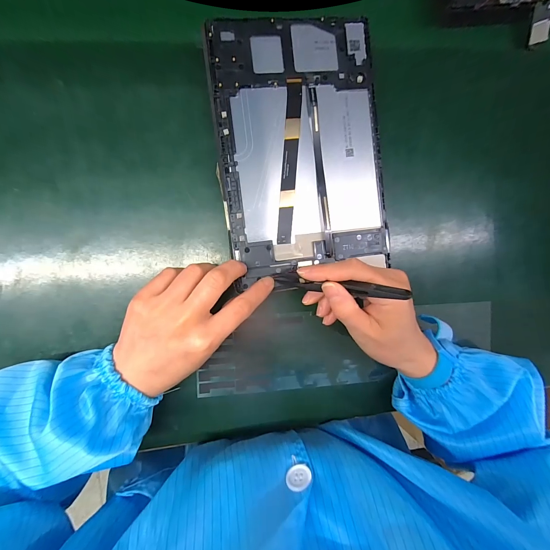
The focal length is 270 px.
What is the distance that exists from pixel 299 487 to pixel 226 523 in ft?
0.186

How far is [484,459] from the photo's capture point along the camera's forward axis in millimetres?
238

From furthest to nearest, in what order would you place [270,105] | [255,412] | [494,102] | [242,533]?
[494,102] → [255,412] → [270,105] → [242,533]

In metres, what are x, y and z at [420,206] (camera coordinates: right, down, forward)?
(0.160, -0.075, 0.300)

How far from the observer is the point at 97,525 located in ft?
0.625

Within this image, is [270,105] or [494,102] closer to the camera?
[270,105]

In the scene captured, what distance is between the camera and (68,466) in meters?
0.181

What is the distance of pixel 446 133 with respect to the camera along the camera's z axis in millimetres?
305

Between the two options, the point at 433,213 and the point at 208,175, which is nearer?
the point at 208,175

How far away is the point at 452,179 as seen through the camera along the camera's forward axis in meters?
0.303

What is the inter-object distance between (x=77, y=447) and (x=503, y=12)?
1.806 feet

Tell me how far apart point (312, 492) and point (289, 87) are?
1.104ft

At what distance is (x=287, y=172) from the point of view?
257 mm

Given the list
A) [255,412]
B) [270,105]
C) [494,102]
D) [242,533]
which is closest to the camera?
[242,533]

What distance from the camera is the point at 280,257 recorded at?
0.259 m

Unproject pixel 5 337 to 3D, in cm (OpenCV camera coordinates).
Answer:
(-25.2, 5.8, 25.5)

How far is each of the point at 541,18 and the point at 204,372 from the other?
1.697 ft

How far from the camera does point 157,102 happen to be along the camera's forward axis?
26.1 centimetres

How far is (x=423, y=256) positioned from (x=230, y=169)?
0.224m

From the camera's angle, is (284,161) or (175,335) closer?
(175,335)

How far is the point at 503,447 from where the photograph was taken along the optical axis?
228mm

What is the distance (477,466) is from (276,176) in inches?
12.35

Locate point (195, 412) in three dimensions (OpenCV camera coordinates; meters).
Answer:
(-0.081, 0.140, 0.279)
